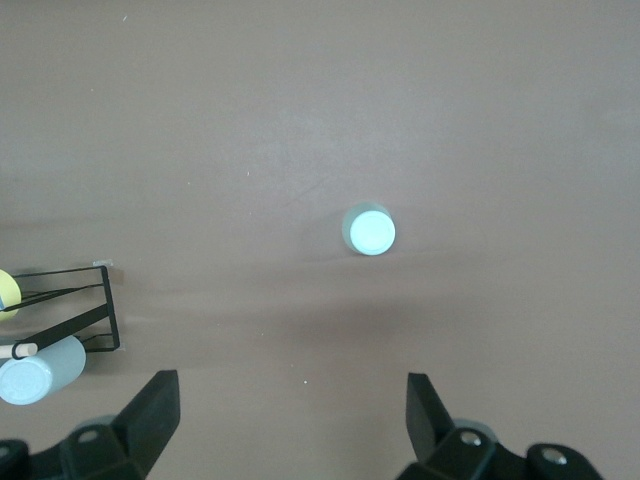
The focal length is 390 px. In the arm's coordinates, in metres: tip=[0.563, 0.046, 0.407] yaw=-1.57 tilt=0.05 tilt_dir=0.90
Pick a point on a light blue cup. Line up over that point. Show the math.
Light blue cup: at (367, 224)
Going straight down, the gripper lands at: (324, 259)
Error right in the image ~ 0.056 m
Error up in the image ~ 0.054 m
Image right, in the arm's axes = (cos(yaw), sin(yaw)) = (cos(-1.57), sin(-1.57)) = (0.001, -1.000)
Image up, in the arm's axes = (-sin(yaw), cos(yaw)) = (1.000, 0.001)
Move = error right * image right + error up * image up = 0.056 * (0.001, -1.000) + 0.054 * (1.000, 0.001) = (0.054, -0.056) m
New position = tip + move = (0.563, 0.046) + (0.054, -0.056) = (0.617, -0.010) m
Length of the move = sqrt(0.054**2 + (-0.056)**2) = 0.078 m
Lined up before the move (within 0.02 m)? 0.078 >= 0.02, so no
